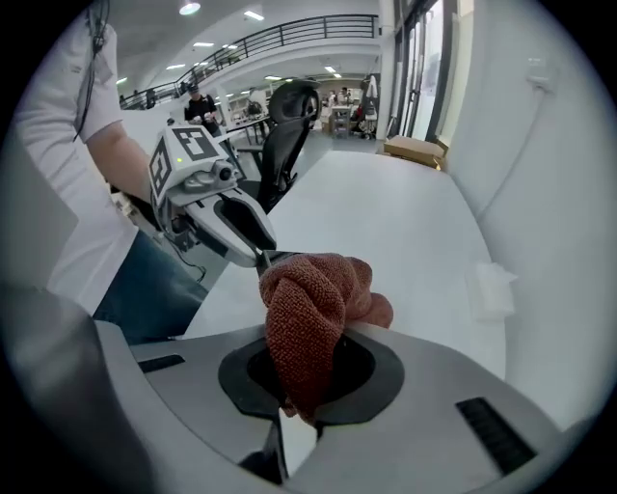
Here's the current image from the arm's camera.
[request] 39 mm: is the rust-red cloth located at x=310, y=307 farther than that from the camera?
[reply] Yes
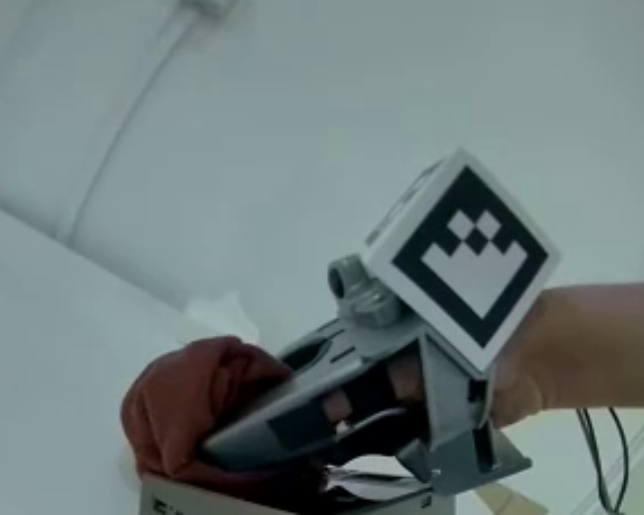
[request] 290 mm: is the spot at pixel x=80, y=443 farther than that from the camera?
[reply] No
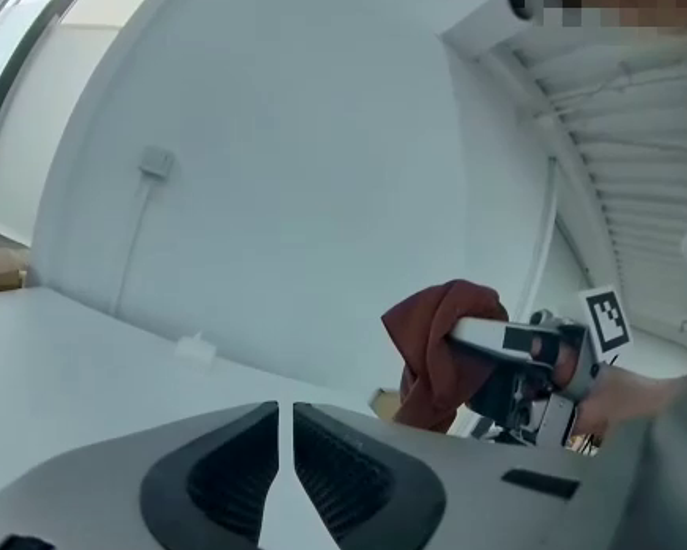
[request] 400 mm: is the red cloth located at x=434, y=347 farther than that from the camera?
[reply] No
